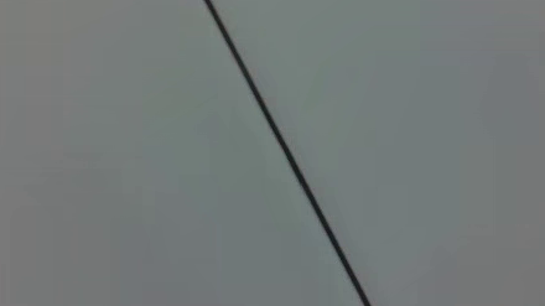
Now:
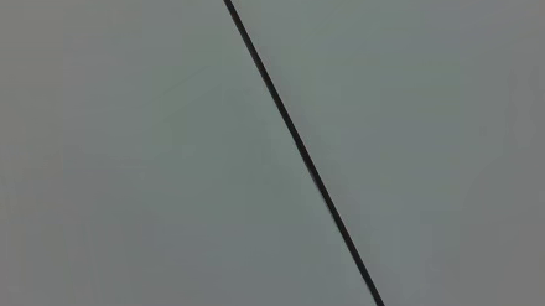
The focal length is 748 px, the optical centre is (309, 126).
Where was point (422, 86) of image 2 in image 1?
[404, 101]
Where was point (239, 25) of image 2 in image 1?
[231, 47]
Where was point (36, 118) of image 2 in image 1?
[40, 138]
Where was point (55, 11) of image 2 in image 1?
[57, 37]
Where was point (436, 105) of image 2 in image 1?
[417, 120]
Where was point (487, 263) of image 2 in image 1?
[468, 267]
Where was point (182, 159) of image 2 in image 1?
[179, 174]
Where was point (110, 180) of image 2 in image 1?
[112, 195]
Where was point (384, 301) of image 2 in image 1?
[372, 305]
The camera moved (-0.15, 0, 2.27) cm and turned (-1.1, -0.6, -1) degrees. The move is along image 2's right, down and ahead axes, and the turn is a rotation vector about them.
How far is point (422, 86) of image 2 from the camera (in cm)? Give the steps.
Match in image 1: (404, 101)
Lens distortion: small
Corrected for the turn = (404, 101) rotated by (1.1, 0.6, 1) degrees = (413, 88)
Disparity in x = 413 - 422 = -9 px, too small to triangulate
Depth by eye: about 35.6 cm
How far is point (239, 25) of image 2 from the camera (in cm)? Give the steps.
Match in image 1: (231, 47)
Lens distortion: small
Corrected for the turn = (231, 47) rotated by (1.1, 0.6, 1) degrees = (240, 31)
Disparity in y = 31 - 25 = 6 px, too small to triangulate
Depth by eye: about 36.7 cm
